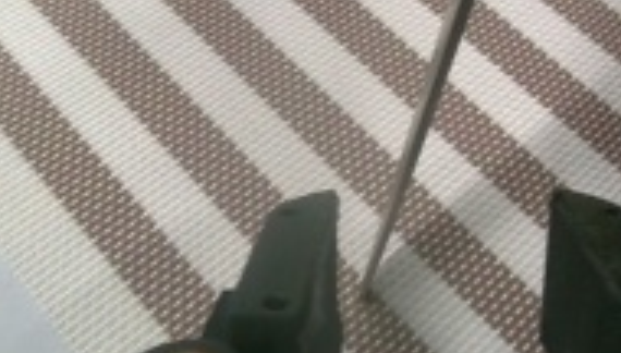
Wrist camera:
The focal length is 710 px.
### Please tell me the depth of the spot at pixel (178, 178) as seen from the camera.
approx. 147mm

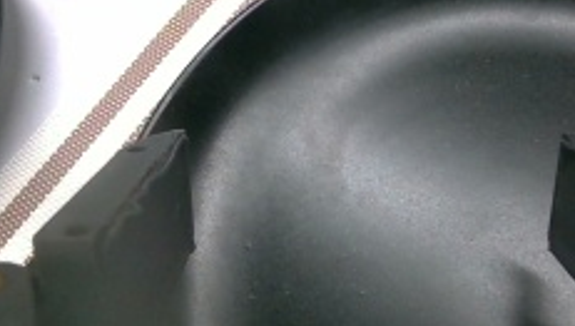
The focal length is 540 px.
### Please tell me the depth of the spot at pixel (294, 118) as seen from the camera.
approx. 172mm

